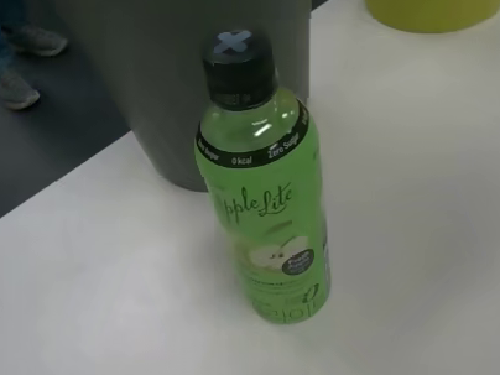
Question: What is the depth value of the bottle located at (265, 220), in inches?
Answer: 9.9 inches

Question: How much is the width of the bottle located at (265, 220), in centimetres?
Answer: 5.9 centimetres

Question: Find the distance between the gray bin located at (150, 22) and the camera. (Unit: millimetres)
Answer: 288 millimetres

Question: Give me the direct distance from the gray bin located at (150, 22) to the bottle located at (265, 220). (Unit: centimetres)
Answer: 14.4 centimetres

